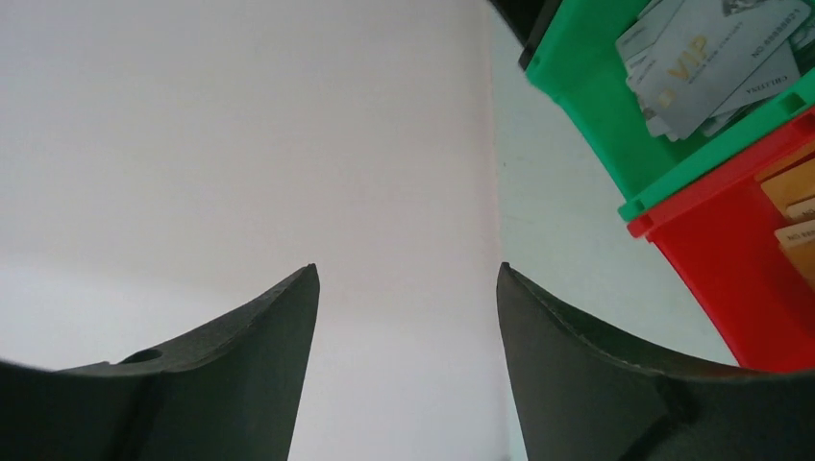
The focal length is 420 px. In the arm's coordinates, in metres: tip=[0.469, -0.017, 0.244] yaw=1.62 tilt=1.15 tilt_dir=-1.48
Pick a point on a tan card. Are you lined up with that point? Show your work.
Tan card: at (788, 187)
Going straight down, the gripper lands at: (707, 159)
Gap right in the picture ≈ 0.015 m
Gap up in the picture ≈ -0.036 m
Picture right, in the arm's axes = (cos(yaw), sin(yaw)) = (cos(1.62), sin(1.62)) = (-0.049, 0.999)
Picture up, in the arm's axes = (-sin(yaw), cos(yaw)) = (-0.999, -0.049)
Move = gap right × picture right + gap up × picture up = 0.015 × (-0.049, 0.999) + (-0.036) × (-0.999, -0.049) = (0.035, 0.017) m
New position = tip + move = (0.469, -0.017) + (0.035, 0.017) = (0.504, 0.000) m
Distance to move = √(0.035² + 0.017²) = 0.039 m
Lined up (within 0.02 m)? 0.039 ≥ 0.02, so no
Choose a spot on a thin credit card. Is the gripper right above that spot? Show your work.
Thin credit card: at (723, 36)
Going straight down, the gripper lands at: (707, 159)
Gap right in the picture ≈ -0.055 m, ignoring height (the point only appears right of the landing spot because of the viewpoint)
Gap up in the picture ≈ 0.018 m
Picture right, in the arm's axes = (cos(yaw), sin(yaw)) = (cos(1.62), sin(1.62)) = (-0.049, 0.999)
Picture up, in the arm's axes = (-sin(yaw), cos(yaw)) = (-0.999, -0.049)
Move = gap right × picture right + gap up × picture up = -0.055 × (-0.049, 0.999) + 0.018 × (-0.999, -0.049) = (-0.015, -0.056) m
New position = tip + move = (0.469, -0.017) + (-0.015, -0.056) = (0.454, -0.073) m
Distance to move = √((-0.015)² + (-0.056)²) = 0.058 m
Lined up (within 0.02 m)? 0.058 ≥ 0.02, so no
